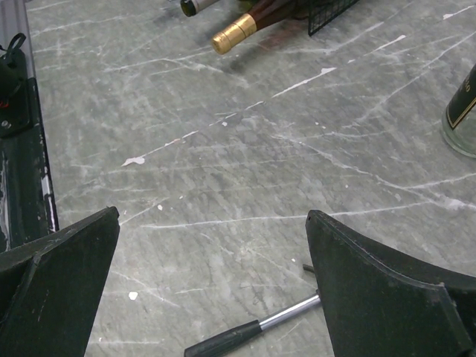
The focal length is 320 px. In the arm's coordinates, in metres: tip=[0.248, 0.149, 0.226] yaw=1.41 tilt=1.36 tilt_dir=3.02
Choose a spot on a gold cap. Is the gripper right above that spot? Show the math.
Gold cap: pixel (242, 27)
Where the gripper would land: (254, 290)
Gap right in the picture ≈ 0.003 m
Gap up in the picture ≈ 0.341 m
Picture right, in the arm's axes = (cos(yaw), sin(yaw)) = (cos(1.41), sin(1.41)) = (0.160, 0.987)
Picture up, in the arm's axes = (-sin(yaw), cos(yaw)) = (-0.987, 0.160)
Move = gap right × picture right + gap up × picture up = 0.003 × (0.160, 0.987) + 0.341 × (-0.987, 0.160) = (-0.336, 0.058) m
Goal = tip + move = (0.248, 0.149) + (-0.336, 0.058) = (-0.088, 0.207) m
Distance to move = √((-0.336)² + 0.058²) = 0.341 m
Lined up (within 0.02 m)? 0.341 ≥ 0.02, so no
